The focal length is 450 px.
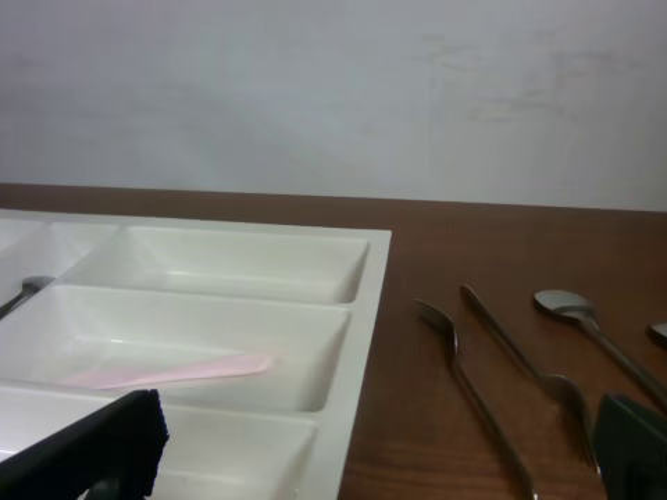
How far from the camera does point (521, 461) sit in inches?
10.31

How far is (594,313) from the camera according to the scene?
37.7 centimetres

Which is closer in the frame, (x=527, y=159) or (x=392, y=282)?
(x=392, y=282)

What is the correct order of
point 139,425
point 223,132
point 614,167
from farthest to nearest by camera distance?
point 223,132 → point 614,167 → point 139,425

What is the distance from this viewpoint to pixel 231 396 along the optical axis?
0.324 meters

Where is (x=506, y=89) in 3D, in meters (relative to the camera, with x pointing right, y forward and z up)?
(0.204, 0.511, 0.189)

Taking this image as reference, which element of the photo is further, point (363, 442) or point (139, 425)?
point (363, 442)

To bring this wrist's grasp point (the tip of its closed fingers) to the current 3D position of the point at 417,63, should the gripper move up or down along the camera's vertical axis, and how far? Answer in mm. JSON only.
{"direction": "up", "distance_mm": 253}

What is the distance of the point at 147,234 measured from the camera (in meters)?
0.459

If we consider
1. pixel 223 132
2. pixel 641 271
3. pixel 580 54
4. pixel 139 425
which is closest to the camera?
pixel 139 425

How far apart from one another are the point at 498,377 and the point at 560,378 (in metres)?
0.045

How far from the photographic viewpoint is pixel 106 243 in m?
0.445

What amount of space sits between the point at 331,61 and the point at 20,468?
542 mm

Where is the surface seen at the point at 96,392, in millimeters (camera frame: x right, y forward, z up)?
(-135, 270, -82)

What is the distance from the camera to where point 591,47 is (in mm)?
470

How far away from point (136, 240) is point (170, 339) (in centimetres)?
13.4

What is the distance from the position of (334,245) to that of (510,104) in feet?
0.941

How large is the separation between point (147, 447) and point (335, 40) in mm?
521

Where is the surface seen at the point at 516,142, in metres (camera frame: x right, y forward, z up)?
(0.227, 0.539, 0.134)

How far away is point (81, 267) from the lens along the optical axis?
41.1 cm

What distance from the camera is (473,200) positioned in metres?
0.590

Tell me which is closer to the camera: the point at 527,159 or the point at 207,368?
the point at 207,368

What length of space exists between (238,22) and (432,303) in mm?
401

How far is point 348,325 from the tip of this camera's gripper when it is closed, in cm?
22.9

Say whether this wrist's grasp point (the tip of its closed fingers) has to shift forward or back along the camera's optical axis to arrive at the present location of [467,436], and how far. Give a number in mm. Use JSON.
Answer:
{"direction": "forward", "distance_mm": 188}

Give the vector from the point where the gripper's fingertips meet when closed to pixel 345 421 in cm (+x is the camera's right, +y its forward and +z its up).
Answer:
(-0.2, 14.4, -5.6)

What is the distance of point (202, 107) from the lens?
605 mm
